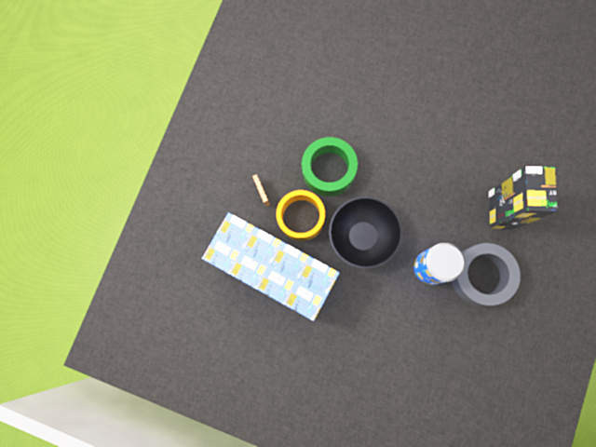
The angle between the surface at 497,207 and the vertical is 0 degrees.
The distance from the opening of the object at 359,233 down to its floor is 0.050 m.
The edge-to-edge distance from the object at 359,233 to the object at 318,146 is 0.029 m.
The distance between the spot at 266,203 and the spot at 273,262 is 0.160 m.
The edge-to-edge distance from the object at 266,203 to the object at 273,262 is 0.057 m.
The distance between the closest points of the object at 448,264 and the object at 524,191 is 0.109 m.
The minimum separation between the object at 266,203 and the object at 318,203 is 0.024 m.
